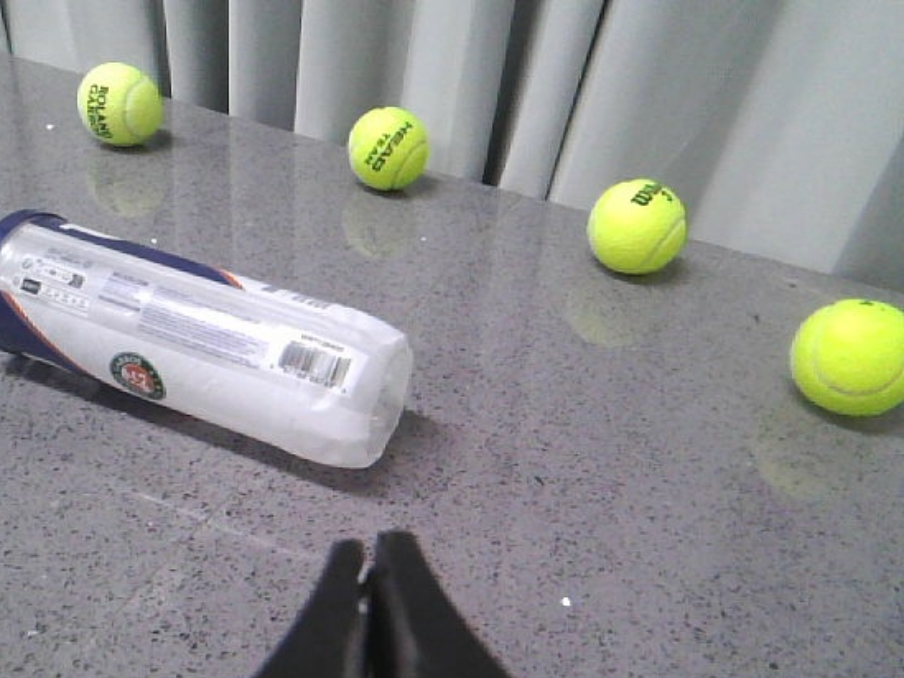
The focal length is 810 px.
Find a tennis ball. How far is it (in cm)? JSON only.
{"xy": [847, 349], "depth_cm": 44.9}
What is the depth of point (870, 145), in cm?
60.0
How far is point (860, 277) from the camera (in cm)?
64.8
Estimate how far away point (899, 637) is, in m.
0.347
